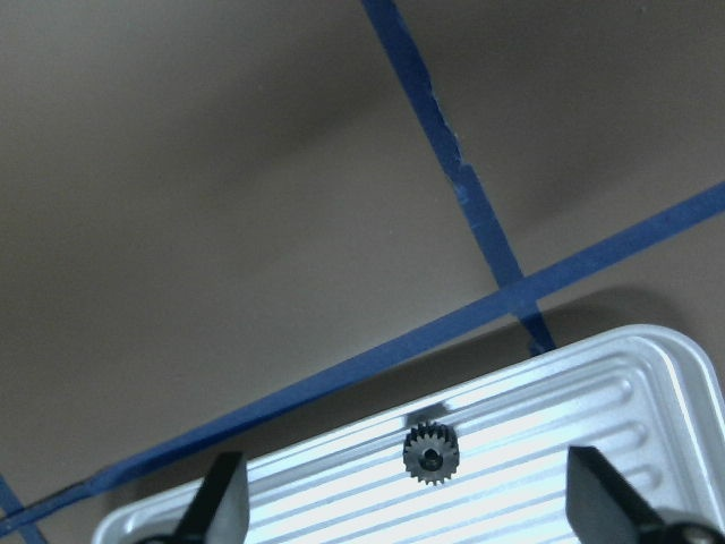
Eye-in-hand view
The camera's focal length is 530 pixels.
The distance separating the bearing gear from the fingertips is 48 mm.
